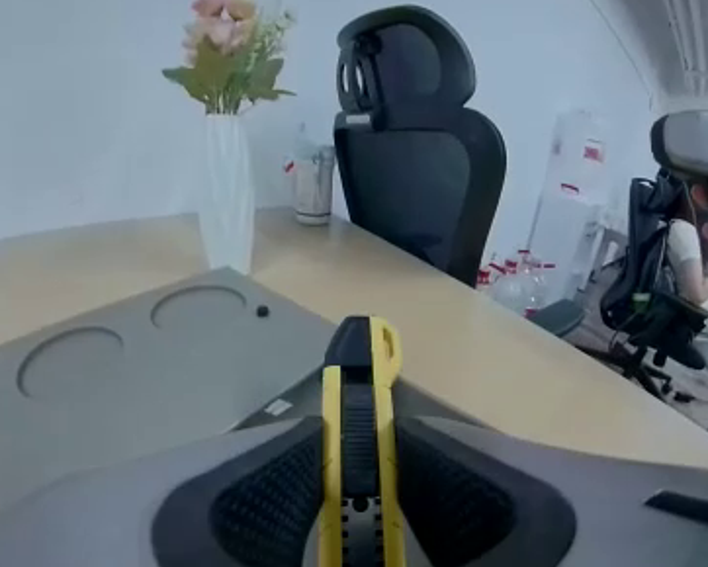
(1) Compare point (399, 491) with point (450, 347): which one is closer to the camera?
Solution: Looking at point (399, 491) and point (450, 347), the camera sits closer to point (399, 491).
(2) Is point (431, 329) farther from the camera than point (302, 173), or is it the other way around?
Solution: Comparing point (431, 329) with point (302, 173), the object at greater depth is point (302, 173).
(3) For this image, determine the depth of point (583, 421).
Solution: Point (583, 421) lies at roughly 8.0in from the camera.
(4) Is it more than 30in from the camera to point (126, 262)? Reply YES or NO.
Solution: NO
